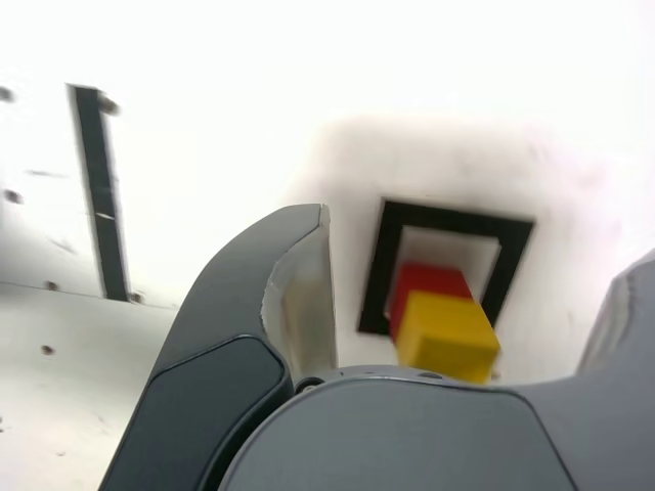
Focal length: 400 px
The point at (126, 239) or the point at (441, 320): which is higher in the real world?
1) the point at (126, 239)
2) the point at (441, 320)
2) the point at (441, 320)
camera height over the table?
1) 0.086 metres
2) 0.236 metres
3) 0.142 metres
2) 0.236 metres
